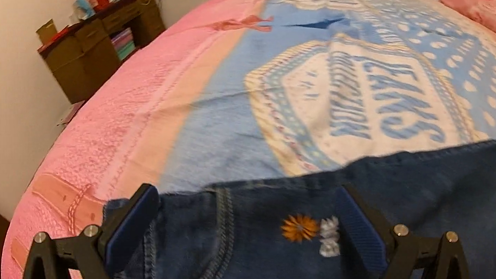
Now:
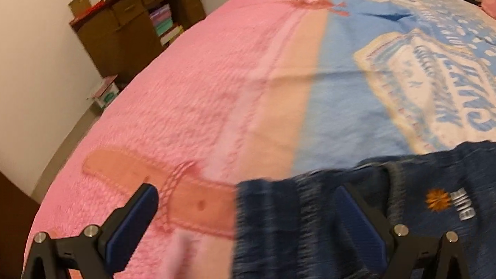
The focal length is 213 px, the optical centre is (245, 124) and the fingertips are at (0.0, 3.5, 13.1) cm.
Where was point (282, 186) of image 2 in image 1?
[132, 204]
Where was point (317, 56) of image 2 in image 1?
[207, 82]
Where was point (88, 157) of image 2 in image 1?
[36, 181]
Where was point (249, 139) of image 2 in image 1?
[128, 166]
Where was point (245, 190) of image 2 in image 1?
[107, 206]
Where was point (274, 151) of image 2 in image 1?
[144, 176]
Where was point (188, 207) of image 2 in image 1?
[85, 217]
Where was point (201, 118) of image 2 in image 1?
[99, 150]
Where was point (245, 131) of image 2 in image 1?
[126, 159]
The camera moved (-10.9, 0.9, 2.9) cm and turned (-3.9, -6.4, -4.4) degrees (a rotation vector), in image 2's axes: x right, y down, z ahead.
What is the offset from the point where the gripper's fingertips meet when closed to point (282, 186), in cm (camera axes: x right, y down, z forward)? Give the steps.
In image 1: (132, 204)
Lens distortion: too large to triangulate
Estimated depth: about 14.0 cm
Right of the camera = (x - centre x) * depth / focal length = (282 - 245) * 14.0 / 213 = 2.4 cm
Down from the camera = (y - centre y) * depth / focal length = (186 - 124) * 14.0 / 213 = 4.1 cm
From the fingertips = (right, down, depth) - fingertips = (2.4, 4.1, 14.0) - (0.0, 3.5, 13.1) = (2.4, 0.6, 0.9) cm
Between the fingers? maybe
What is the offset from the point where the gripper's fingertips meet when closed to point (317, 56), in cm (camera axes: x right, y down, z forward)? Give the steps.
In image 1: (207, 82)
Lens distortion: too large to triangulate
Estimated depth: about 25.8 cm
Right of the camera: about 9.5 cm
Down from the camera: about -8.9 cm
From the fingertips = (right, down, depth) - fingertips = (9.5, -8.9, 25.8) - (0.0, 3.5, 13.1) = (9.5, -12.4, 12.7) cm
Between the fingers? no
